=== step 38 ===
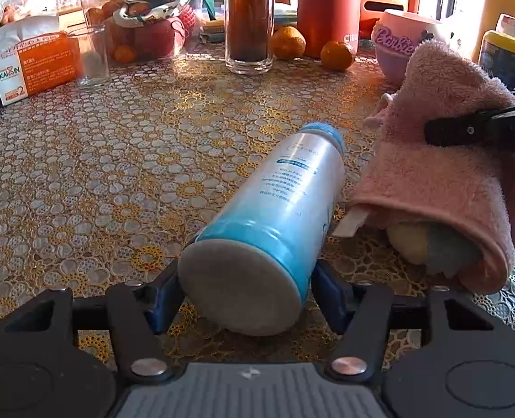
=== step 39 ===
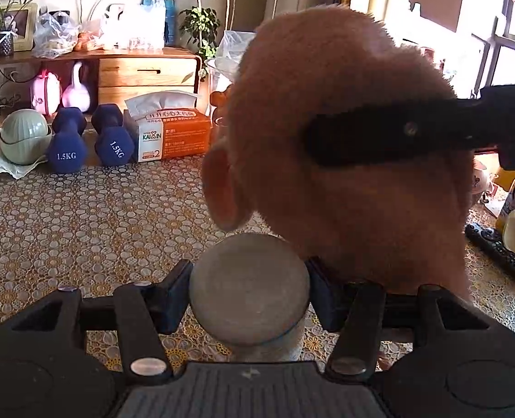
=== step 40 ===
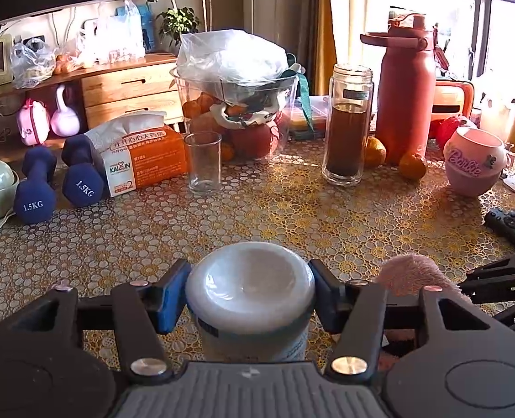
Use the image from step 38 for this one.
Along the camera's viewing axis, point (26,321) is 0.071 metres out.
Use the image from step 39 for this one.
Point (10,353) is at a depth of 0.054 metres.
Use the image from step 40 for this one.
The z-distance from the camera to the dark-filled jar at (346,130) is 0.471 metres.
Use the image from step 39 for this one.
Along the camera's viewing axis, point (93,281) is 0.307 metres out.
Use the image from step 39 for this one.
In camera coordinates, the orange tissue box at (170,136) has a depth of 0.531 metres.
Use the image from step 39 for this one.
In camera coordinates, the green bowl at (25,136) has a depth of 0.420 metres.
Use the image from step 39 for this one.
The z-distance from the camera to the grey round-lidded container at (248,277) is 0.124 metres.
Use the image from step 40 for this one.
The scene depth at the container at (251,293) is 0.122 metres.
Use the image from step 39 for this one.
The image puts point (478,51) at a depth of 2.166 metres.
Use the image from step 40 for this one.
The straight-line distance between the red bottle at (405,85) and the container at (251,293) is 0.501 metres.
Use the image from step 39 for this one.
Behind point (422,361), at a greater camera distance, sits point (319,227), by 0.069 metres.
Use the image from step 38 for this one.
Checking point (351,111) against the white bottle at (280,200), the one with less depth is the white bottle at (280,200).
